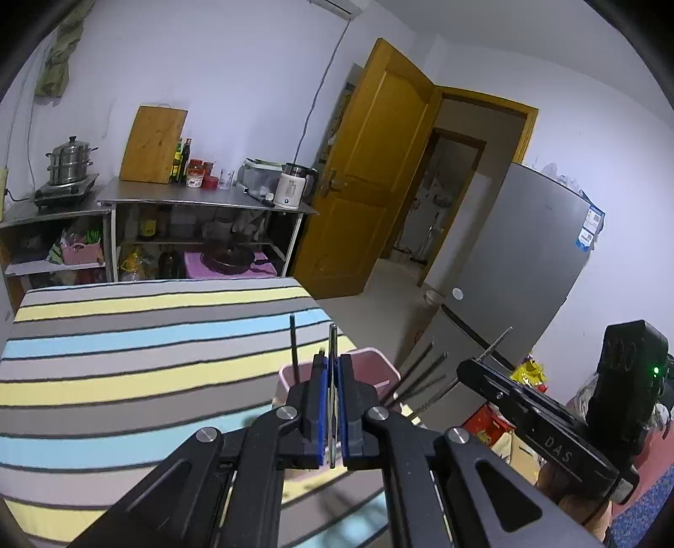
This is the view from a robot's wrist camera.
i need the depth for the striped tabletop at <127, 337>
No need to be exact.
Roughly 1 foot from the viewpoint.
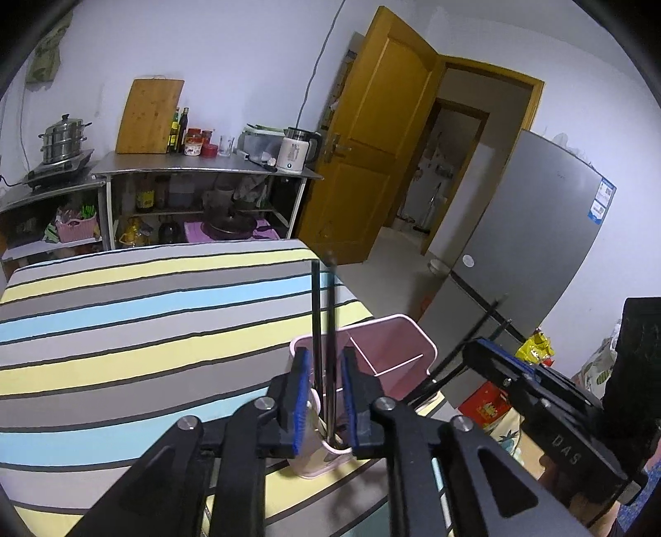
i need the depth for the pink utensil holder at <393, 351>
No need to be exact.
Roughly 1 foot from the viewpoint.
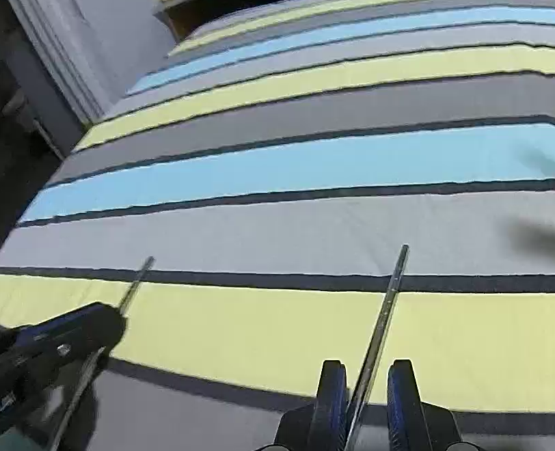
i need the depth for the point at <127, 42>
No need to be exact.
Roughly 4 feet from the viewpoint.
